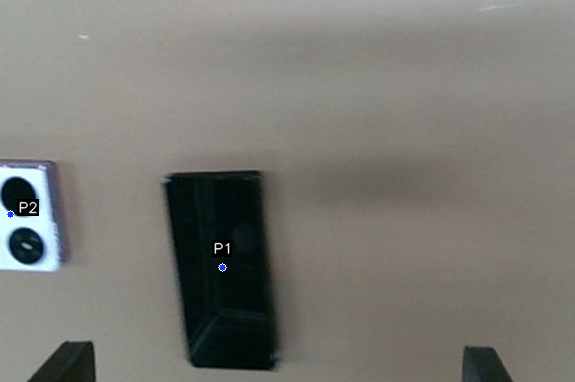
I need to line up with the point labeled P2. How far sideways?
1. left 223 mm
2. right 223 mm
1.
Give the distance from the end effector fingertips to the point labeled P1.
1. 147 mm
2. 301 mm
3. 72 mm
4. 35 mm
2.
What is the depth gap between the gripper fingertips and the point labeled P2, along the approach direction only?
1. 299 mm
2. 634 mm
1.
